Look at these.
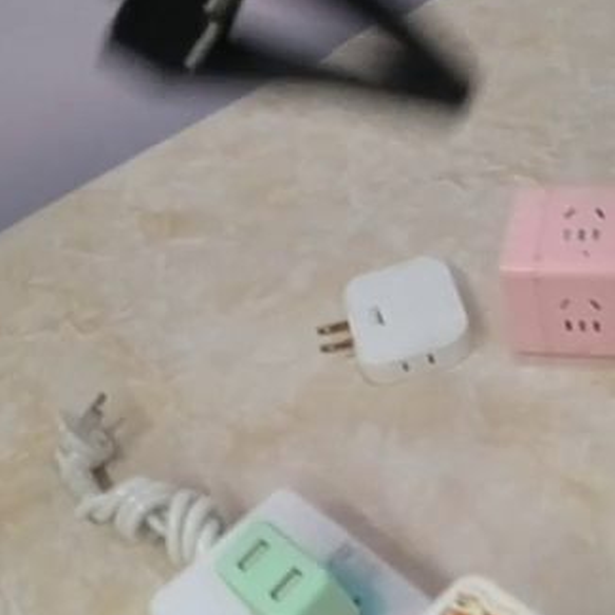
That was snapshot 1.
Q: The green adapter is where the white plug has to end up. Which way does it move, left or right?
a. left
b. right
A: a.
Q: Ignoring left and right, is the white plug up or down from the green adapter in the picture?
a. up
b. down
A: a.
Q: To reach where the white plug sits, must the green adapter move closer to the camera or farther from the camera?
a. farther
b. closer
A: a.
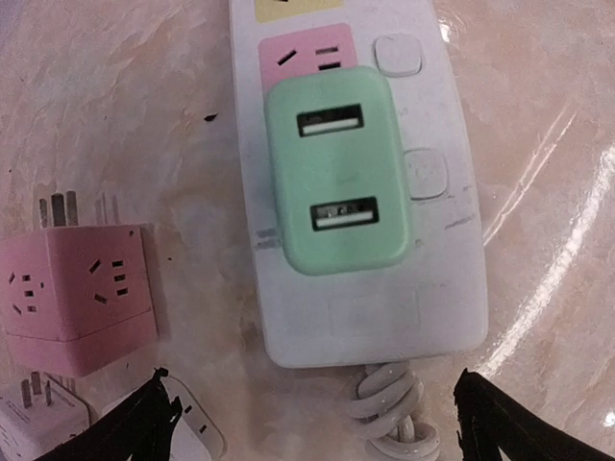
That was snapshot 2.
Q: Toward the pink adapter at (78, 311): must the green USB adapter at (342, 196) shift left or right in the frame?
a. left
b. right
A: a.
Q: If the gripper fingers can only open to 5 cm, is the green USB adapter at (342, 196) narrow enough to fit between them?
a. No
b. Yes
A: b.
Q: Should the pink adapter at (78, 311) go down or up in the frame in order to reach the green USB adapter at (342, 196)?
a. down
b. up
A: b.
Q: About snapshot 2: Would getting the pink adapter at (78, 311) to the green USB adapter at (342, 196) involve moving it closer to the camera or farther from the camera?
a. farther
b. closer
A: b.
